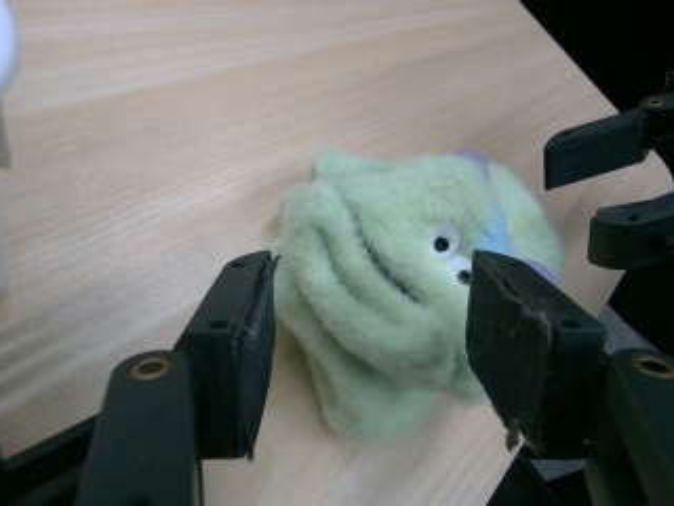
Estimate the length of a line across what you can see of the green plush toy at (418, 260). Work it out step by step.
Actual size ≈ 8.1 cm
Edges: (418, 159), (418, 422)
Size in pixels = 422 − 159 = 263 px
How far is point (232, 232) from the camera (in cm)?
15.7
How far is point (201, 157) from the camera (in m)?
0.166
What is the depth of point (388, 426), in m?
0.132
